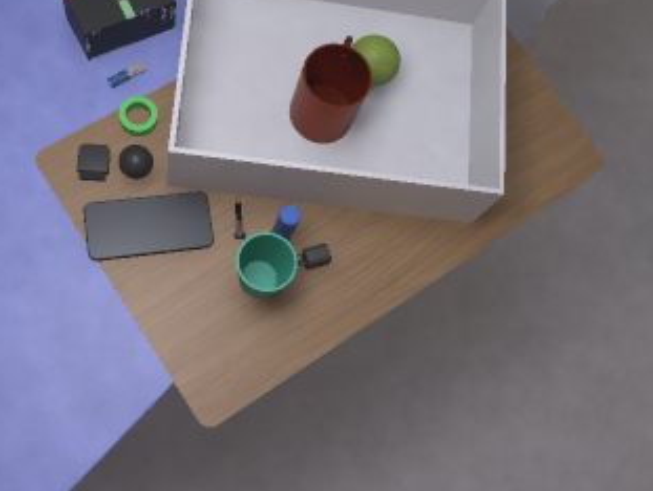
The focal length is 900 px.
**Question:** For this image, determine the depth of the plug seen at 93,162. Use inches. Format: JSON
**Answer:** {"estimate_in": 43.7}

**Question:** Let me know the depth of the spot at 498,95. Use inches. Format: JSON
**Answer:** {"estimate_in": 44.1}

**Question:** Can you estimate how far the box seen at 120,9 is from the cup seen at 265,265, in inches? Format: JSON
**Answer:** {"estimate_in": 14.3}

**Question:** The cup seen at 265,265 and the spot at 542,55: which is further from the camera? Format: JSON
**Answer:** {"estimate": "spot at 542,55"}

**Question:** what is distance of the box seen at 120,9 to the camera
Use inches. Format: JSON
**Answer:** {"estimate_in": 43.7}

